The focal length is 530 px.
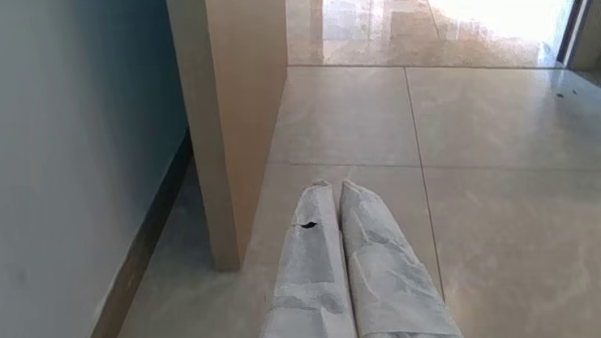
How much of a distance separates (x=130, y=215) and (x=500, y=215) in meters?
0.796

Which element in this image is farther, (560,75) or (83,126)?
(560,75)

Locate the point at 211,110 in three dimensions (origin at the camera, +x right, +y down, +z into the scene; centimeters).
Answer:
(-14.2, -9.1, 85.0)

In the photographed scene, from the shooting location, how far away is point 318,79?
70.26 inches

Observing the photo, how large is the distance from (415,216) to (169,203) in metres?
0.564

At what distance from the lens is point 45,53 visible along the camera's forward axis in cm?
72.7

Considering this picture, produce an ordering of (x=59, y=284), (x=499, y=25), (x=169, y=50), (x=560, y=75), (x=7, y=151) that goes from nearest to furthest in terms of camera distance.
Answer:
1. (x=7, y=151)
2. (x=59, y=284)
3. (x=169, y=50)
4. (x=560, y=75)
5. (x=499, y=25)

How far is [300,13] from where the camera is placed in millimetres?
2341

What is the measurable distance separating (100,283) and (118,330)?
0.104 meters

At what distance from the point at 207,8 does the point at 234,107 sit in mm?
231

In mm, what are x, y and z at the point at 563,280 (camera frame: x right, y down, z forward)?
(510, 218, 1018)

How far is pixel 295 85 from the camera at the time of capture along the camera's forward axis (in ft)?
5.758

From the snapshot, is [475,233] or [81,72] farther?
[475,233]

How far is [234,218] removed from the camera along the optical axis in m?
0.975

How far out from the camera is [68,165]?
78.4 centimetres

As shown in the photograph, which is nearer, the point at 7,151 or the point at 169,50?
the point at 7,151

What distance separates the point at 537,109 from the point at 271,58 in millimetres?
800

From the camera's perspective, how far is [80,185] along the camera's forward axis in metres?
0.824

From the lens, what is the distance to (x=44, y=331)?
0.709 metres

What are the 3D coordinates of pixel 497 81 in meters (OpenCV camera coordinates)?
(0.634, -0.278, 1.756)

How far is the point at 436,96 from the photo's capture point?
5.504ft

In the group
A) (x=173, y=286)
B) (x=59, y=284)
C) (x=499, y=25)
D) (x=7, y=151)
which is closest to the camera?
(x=7, y=151)

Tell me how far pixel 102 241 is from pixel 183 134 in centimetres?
51.3
